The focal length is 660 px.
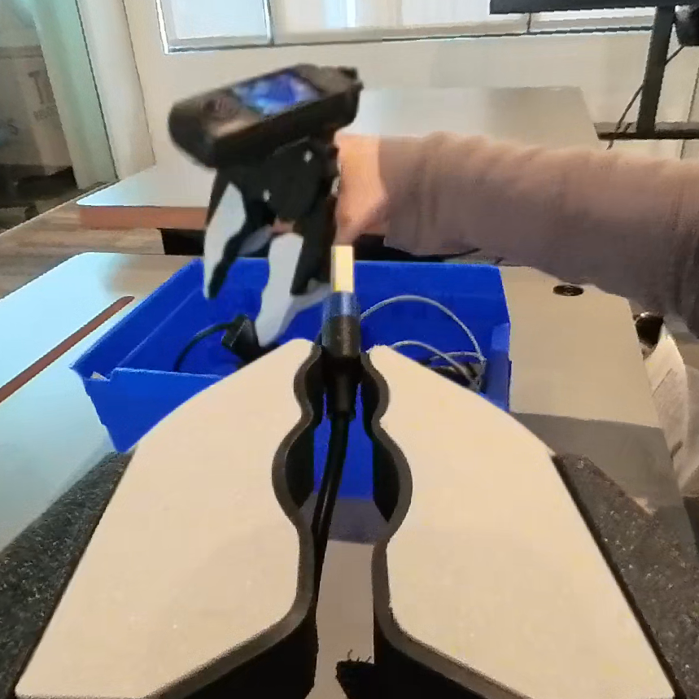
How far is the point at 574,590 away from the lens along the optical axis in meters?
0.072

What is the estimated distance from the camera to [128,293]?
842mm

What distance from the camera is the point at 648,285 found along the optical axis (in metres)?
0.465

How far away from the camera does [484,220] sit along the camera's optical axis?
1.491 feet

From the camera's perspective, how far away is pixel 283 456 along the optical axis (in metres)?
0.093

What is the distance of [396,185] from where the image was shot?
1.509 ft

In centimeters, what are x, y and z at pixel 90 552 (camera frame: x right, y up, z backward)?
(-3.1, -2.5, -7.6)

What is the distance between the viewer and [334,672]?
33.6 cm

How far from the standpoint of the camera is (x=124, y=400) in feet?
1.479

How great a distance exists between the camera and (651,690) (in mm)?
61
